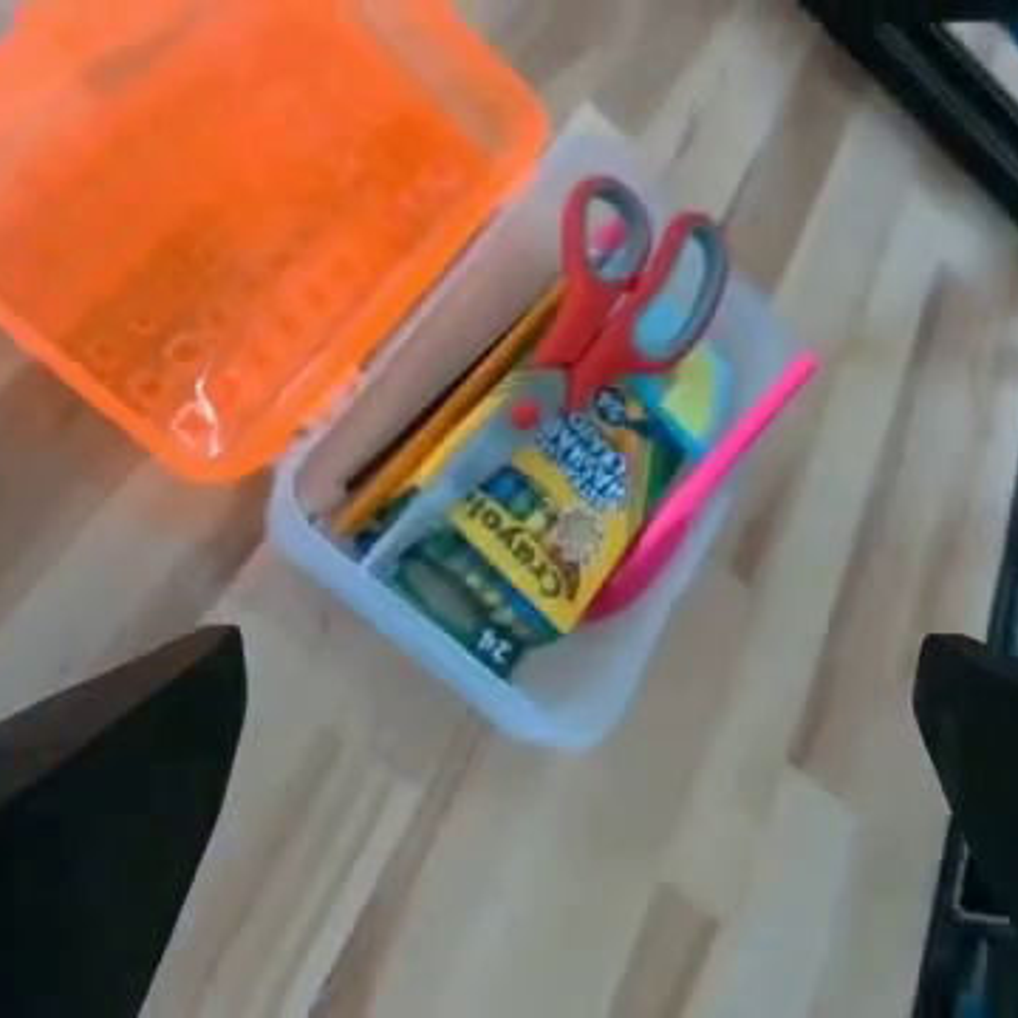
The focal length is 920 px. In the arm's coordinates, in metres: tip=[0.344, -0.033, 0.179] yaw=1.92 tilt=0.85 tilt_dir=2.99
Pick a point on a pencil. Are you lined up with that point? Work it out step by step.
Pencil: at (431, 456)
Spot straight below the gripper: (239, 791)
Gap right in the image ≈ 0.047 m
Gap up in the image ≈ 0.108 m
Image right, in the arm's axes = (cos(yaw), sin(yaw)) = (cos(1.92), sin(1.92)) = (-0.342, 0.940)
Image up, in the arm's axes = (-sin(yaw), cos(yaw)) = (-0.940, -0.342)
Move = gap right × image right + gap up × image up = 0.047 × (-0.342, 0.940) + 0.108 × (-0.940, -0.342) = (-0.118, 0.007) m
Target = tip + move = (0.344, -0.033) + (-0.118, 0.007) = (0.226, -0.026) m
Distance to move = √((-0.118)² + 0.007²) = 0.118 m
Lined up (within 0.02 m)? 0.118 ≥ 0.02, so no
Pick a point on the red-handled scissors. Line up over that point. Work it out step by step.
Red-handled scissors: at (623, 270)
Spot straight below the gripper: (239, 791)
Gap right in the image ≈ 0.110 m
Gap up in the image ≈ 0.189 m
Image right, in the arm's axes = (cos(yaw), sin(yaw)) = (cos(1.92), sin(1.92)) = (-0.342, 0.940)
Image up, in the arm's axes = (-sin(yaw), cos(yaw)) = (-0.940, -0.342)
Move = gap right × image right + gap up × image up = 0.110 × (-0.342, 0.940) + 0.189 × (-0.940, -0.342) = (-0.215, 0.039) m
Target = tip + move = (0.344, -0.033) + (-0.215, 0.039) = (0.129, 0.006) m
Distance to move = √((-0.215)² + 0.039²) = 0.219 m
Already lined up (within 0.02 m)? 0.219 ≥ 0.02, so no
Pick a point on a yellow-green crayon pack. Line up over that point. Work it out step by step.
Yellow-green crayon pack: at (527, 524)
Spot straight below the gripper: (239, 791)
Gap right in the image ≈ 0.078 m
Gap up in the image ≈ 0.086 m
Image right, in the arm's axes = (cos(yaw), sin(yaw)) = (cos(1.92), sin(1.92)) = (-0.342, 0.940)
Image up, in the arm's axes = (-sin(yaw), cos(yaw)) = (-0.940, -0.342)
Move = gap right × image right + gap up × image up = 0.078 × (-0.342, 0.940) + 0.086 × (-0.940, -0.342) = (-0.108, 0.044) m
Target = tip + move = (0.344, -0.033) + (-0.108, 0.044) = (0.236, 0.011) m
Distance to move = √((-0.108)² + 0.044²) = 0.117 m
Already lined up (within 0.02 m)? 0.117 ≥ 0.02, so no
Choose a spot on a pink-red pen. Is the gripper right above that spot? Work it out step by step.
Pink-red pen: at (716, 459)
Spot straight below the gripper: (239, 791)
Gap right in the image ≈ 0.156 m
Gap up in the image ≈ 0.124 m
Image right, in the arm's axes = (cos(yaw), sin(yaw)) = (cos(1.92), sin(1.92)) = (-0.342, 0.940)
Image up, in the arm's axes = (-sin(yaw), cos(yaw)) = (-0.940, -0.342)
Move = gap right × image right + gap up × image up = 0.156 × (-0.342, 0.940) + 0.124 × (-0.940, -0.342) = (-0.170, 0.104) m
Target = tip + move = (0.344, -0.033) + (-0.170, 0.104) = (0.174, 0.071) m
Distance to move = √((-0.170)² + 0.104²) = 0.199 m
Lined up (within 0.02 m)? 0.199 ≥ 0.02, so no
